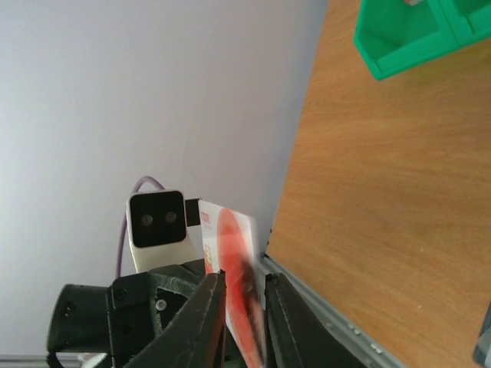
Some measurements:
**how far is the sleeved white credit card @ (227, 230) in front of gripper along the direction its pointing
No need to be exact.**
0.02 metres

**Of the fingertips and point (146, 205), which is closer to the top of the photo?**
point (146, 205)

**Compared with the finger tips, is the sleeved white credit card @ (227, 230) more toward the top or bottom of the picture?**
top

